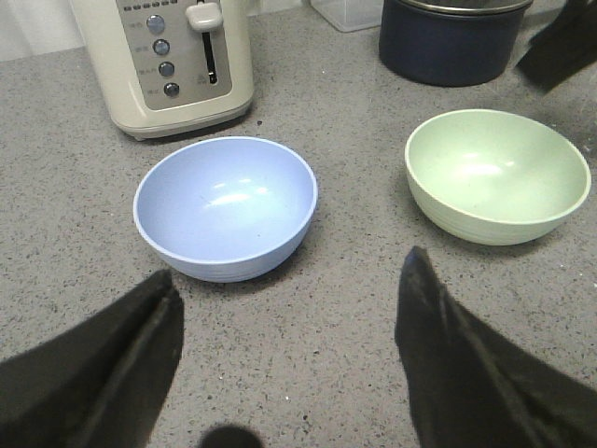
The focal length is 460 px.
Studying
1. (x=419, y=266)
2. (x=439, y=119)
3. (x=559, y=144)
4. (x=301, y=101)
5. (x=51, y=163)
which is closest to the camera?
(x=419, y=266)

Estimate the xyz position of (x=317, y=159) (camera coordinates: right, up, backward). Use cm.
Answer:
(1.8, 4.5, -45.3)

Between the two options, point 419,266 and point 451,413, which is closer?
point 451,413

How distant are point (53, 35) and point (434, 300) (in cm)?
67.3

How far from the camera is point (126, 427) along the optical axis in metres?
0.082

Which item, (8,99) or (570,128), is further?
(8,99)

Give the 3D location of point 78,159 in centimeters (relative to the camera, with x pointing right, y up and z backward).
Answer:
(-21.9, 4.6, -46.1)

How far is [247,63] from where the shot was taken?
18.11 inches

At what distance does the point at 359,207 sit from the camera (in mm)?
405

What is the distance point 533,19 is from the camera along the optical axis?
658 millimetres

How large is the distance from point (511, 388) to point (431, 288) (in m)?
0.030

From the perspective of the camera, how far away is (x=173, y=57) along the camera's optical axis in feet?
1.350

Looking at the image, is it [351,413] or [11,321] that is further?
[11,321]

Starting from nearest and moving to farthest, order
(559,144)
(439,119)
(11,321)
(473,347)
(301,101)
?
1. (473,347)
2. (11,321)
3. (559,144)
4. (439,119)
5. (301,101)

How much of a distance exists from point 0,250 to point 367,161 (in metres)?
0.329

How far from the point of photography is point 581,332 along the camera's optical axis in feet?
1.032

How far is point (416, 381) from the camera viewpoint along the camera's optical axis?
0.330 feet

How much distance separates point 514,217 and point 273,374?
0.775 feet

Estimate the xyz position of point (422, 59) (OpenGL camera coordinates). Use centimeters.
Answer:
(14.0, 16.5, -52.5)

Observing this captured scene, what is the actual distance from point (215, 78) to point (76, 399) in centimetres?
40.5

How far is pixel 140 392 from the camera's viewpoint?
87 millimetres

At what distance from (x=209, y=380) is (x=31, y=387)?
25.0 centimetres

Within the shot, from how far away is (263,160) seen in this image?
38.9 cm
